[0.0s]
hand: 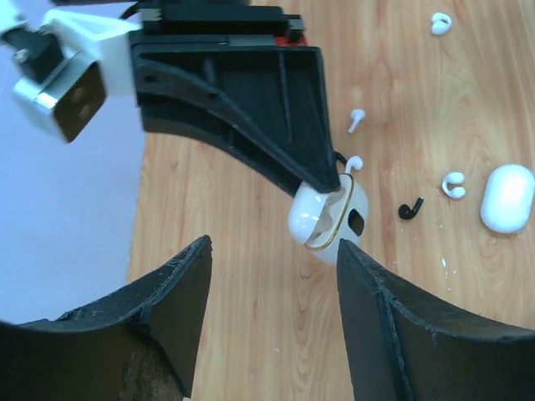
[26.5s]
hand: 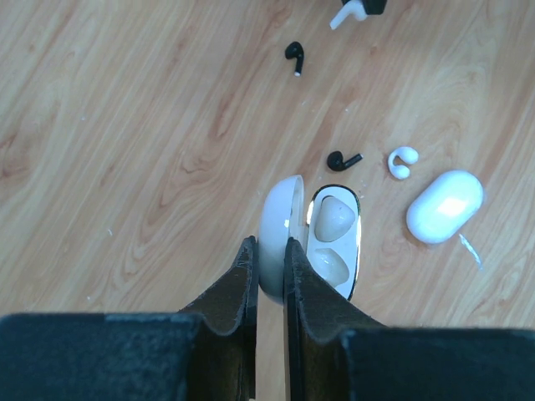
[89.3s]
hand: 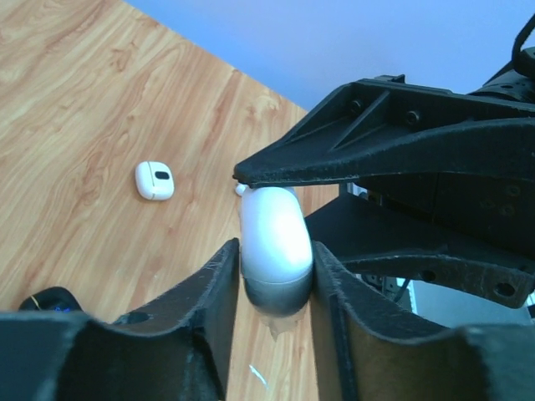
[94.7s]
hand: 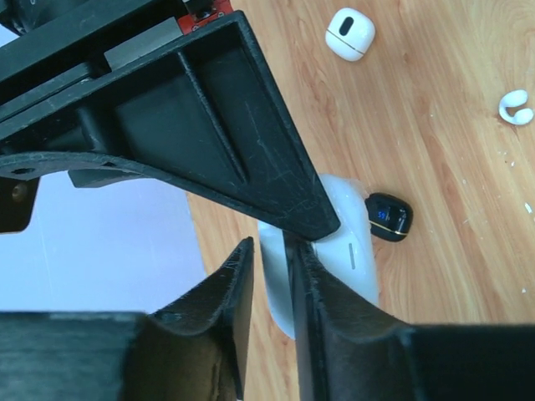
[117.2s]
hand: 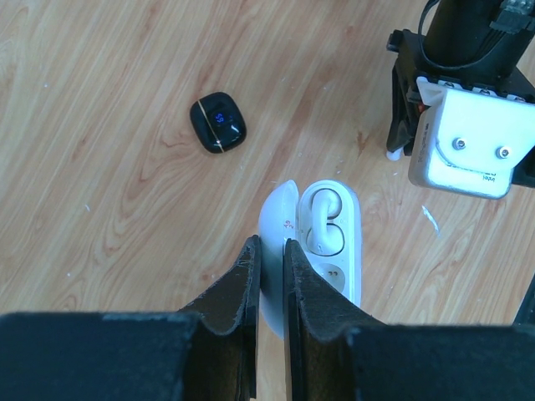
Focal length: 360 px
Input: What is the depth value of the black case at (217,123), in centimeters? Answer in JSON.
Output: {"result_cm": 32.6}
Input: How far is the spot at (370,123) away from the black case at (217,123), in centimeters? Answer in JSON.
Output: {"result_cm": 14.5}
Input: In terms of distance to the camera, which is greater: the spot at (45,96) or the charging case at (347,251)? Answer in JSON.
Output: {"result": "spot at (45,96)"}
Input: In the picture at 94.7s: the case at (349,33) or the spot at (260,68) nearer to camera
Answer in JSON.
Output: {"result": "spot at (260,68)"}
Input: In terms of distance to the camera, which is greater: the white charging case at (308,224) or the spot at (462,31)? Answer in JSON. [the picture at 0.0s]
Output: {"result": "spot at (462,31)"}
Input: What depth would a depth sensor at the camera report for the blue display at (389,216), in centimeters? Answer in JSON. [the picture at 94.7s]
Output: {"result_cm": 35.8}
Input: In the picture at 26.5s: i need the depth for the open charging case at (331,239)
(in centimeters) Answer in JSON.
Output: {"result_cm": 15.0}
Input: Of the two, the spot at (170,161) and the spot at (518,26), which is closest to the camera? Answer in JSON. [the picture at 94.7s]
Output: {"result": "spot at (170,161)"}
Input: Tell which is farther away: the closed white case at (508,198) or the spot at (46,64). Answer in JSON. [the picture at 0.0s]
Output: {"result": "closed white case at (508,198)"}
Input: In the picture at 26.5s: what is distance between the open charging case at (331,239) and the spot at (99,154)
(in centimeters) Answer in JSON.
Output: {"result_cm": 30.0}
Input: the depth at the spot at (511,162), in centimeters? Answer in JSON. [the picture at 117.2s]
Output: {"result_cm": 15.8}
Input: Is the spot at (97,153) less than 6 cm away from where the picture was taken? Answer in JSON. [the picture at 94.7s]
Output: {"result": false}
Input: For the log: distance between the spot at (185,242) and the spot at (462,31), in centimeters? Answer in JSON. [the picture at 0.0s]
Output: {"result_cm": 46.9}
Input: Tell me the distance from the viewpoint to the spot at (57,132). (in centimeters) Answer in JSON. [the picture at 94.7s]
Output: {"result_cm": 12.6}
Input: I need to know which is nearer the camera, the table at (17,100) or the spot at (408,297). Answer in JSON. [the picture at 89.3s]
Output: {"result": "table at (17,100)"}
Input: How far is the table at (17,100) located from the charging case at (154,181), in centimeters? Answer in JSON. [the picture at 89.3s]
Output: {"result_cm": 19.1}
